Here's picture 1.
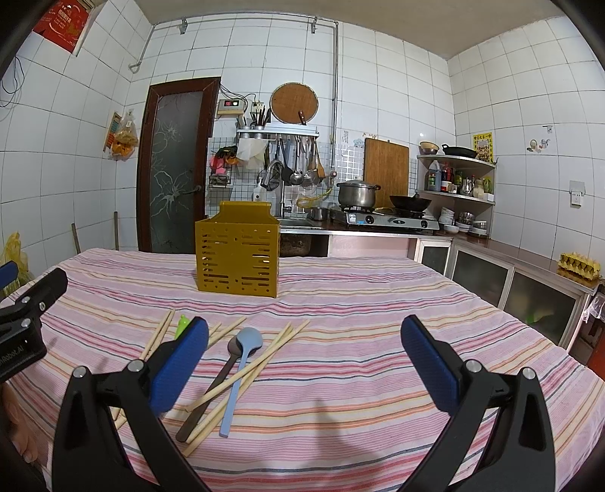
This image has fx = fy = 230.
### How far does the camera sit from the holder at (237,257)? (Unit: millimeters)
395 mm

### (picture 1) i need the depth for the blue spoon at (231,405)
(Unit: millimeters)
164 mm

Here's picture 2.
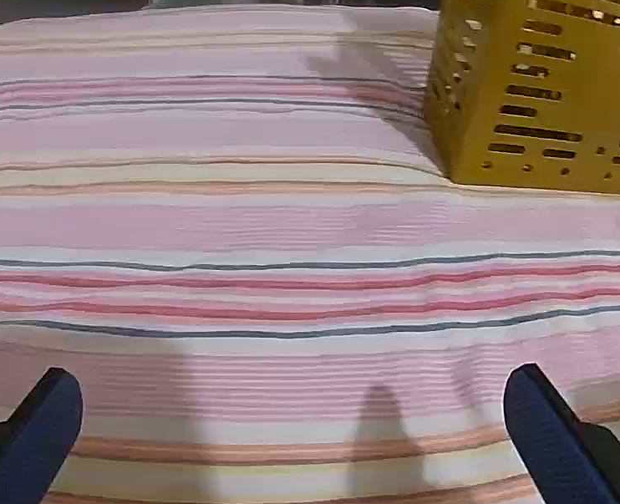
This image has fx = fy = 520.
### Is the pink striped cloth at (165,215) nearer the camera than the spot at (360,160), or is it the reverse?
the pink striped cloth at (165,215)

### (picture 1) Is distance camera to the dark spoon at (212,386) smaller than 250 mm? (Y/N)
Y

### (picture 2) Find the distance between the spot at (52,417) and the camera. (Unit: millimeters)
95 mm

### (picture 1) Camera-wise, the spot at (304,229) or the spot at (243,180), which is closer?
the spot at (304,229)

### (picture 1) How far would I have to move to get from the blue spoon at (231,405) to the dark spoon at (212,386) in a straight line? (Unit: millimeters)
34 mm

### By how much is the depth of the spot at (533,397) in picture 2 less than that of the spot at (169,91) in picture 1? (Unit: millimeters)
1248 mm

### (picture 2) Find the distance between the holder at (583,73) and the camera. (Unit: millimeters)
200 mm

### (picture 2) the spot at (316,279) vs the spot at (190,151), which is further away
the spot at (190,151)

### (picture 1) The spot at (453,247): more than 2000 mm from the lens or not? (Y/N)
N

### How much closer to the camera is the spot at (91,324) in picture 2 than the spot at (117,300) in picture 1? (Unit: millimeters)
138 mm

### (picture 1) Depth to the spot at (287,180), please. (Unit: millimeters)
1551 mm

